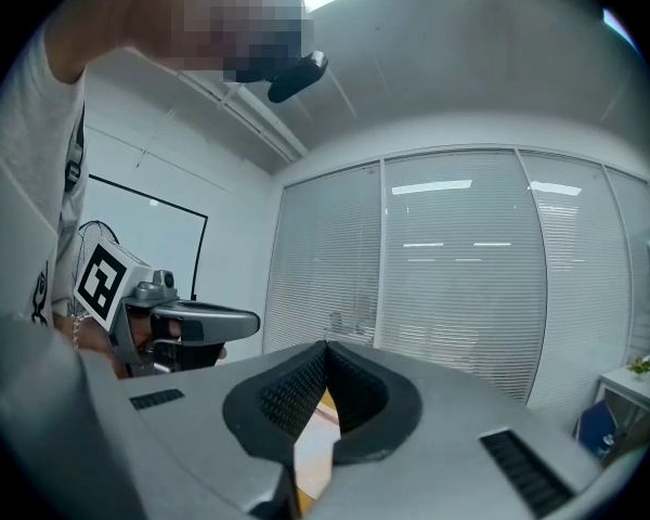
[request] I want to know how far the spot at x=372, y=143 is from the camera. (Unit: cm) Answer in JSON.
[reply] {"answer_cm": 129.9}
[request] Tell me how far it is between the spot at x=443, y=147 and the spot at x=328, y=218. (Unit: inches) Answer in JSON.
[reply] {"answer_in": 44.3}
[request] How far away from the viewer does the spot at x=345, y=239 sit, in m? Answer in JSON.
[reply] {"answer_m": 1.269}
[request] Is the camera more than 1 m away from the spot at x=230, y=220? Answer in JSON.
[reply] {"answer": true}
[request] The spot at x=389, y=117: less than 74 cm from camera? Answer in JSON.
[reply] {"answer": false}
